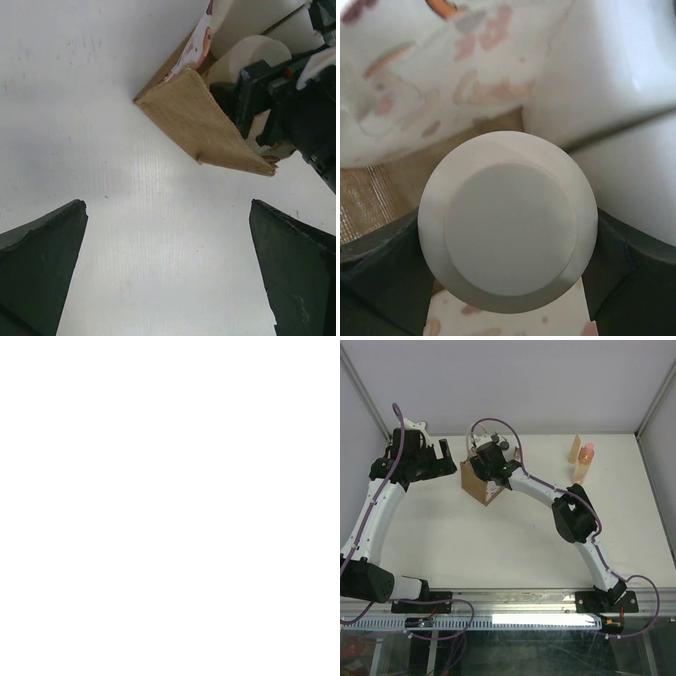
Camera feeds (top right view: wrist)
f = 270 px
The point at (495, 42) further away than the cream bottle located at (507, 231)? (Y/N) Y
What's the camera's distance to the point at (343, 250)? The camera is separated from the point at (343, 250) by 3.1 in.
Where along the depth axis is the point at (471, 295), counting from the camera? From the lens, the point at (471, 295) is about 3.5 in away.
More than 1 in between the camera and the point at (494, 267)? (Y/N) Y
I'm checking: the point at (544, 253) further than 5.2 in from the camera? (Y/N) N
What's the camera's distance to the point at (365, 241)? The z-distance from the camera to the point at (365, 241) is 3.4 in.
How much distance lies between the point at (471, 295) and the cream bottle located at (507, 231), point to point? The Euclidean distance from the point at (471, 295) to the cream bottle located at (507, 231) measures 1.0 in.
